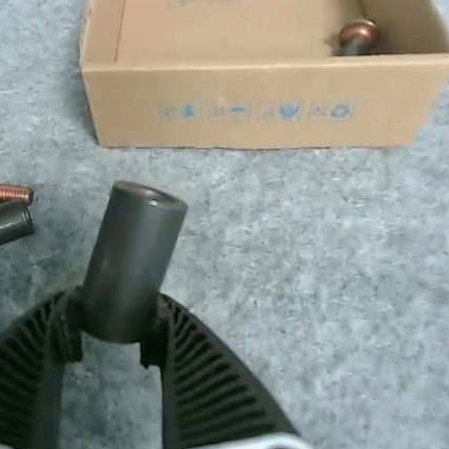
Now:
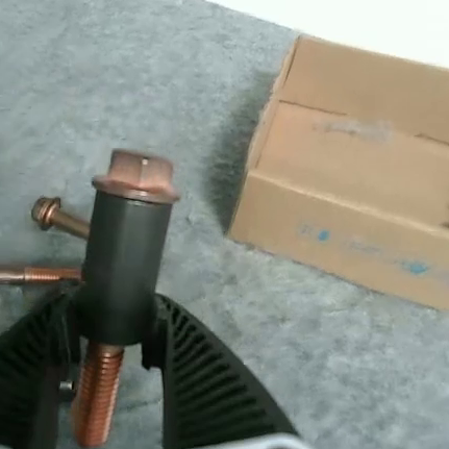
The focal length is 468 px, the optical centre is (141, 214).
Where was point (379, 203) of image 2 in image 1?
[249, 61]
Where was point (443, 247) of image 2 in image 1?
[303, 80]
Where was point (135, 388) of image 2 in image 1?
hidden
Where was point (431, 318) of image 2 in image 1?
[321, 158]
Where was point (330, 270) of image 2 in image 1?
[209, 144]
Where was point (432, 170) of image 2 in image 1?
[296, 11]
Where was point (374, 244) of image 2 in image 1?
[238, 101]
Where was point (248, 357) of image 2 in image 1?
hidden
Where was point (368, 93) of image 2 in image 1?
out of view
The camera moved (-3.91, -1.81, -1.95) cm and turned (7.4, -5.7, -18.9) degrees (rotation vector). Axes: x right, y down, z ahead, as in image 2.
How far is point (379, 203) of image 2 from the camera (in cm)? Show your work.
Match in image 1: (249, 61)
Lens distortion: small
Without the rotation = (249, 61) rotated by (-7.4, 5.7, 18.9) degrees = (329, 171)
Parallax in x = 329 − 379 = -50 px
Pixels from centre = 329 − 141 = 188 px
Depth = (focal length × move right − pixels from centre × move ahead) / parallax = (468 × (-3.91) − 188 × (-1.95)) / (-50) = (-1829.88 − (-366.6)) / (-50) = -1463.28 / (-50) = 29.3 cm
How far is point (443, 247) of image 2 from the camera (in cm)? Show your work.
Match in image 1: (303, 80)
Lens distortion: small
Without the rotation = (303, 80) rotated by (-7.4, 5.7, 18.9) degrees = (379, 206)
Parallax in x = 379 − 443 = -64 px
Pixels from centre = 379 − 141 = 238 px
Depth = (focal length × move right − pixels from centre × move ahead) / parallax = (468 × (-3.91) − 238 × (-1.95)) / (-64) = (-1829.88 − (-464.1)) / (-64) = -1365.78 / (-64) = 21.3 cm
